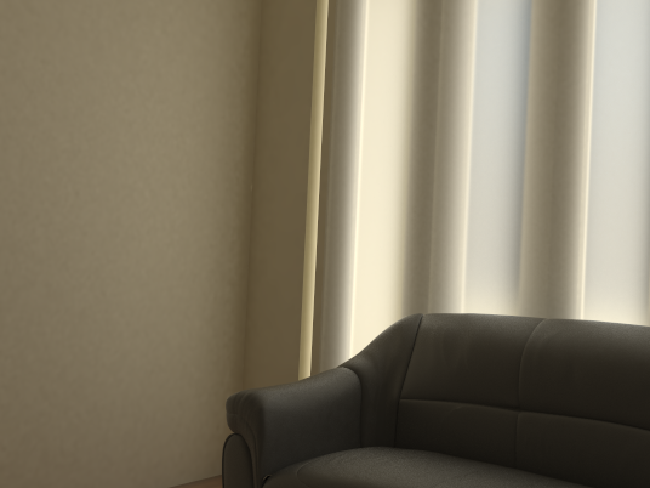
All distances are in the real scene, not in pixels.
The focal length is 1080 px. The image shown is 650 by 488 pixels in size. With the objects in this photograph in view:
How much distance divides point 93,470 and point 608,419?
2.18 metres

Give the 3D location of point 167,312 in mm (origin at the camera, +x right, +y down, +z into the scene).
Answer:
(-680, 295, 4775)

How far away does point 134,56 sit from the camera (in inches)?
178

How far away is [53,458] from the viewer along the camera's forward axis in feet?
14.4

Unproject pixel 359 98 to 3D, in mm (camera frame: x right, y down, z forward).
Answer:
(150, -631, 4654)

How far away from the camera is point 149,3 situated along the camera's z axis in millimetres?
4566

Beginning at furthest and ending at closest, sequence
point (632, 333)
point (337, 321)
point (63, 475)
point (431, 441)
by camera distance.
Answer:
point (337, 321)
point (63, 475)
point (431, 441)
point (632, 333)

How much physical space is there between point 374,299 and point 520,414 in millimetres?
1115

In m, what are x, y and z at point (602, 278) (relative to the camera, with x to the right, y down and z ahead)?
(1.02, 0.13, 3.91)

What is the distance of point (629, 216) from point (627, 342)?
549 millimetres

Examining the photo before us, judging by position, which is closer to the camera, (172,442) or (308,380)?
(308,380)

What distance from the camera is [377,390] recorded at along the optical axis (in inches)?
159

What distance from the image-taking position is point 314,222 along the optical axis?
4.93 metres

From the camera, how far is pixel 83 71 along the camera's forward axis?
4344 mm

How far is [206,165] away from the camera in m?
4.88

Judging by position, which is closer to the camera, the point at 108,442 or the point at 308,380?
the point at 308,380

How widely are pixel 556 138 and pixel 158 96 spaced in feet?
5.65

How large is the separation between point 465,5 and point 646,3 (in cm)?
79

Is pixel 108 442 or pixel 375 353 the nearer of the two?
pixel 375 353

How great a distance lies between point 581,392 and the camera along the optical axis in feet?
11.5

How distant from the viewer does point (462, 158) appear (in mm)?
4306

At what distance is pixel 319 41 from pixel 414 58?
593 mm

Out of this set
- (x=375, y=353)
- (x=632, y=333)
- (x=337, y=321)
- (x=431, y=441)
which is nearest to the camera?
(x=632, y=333)
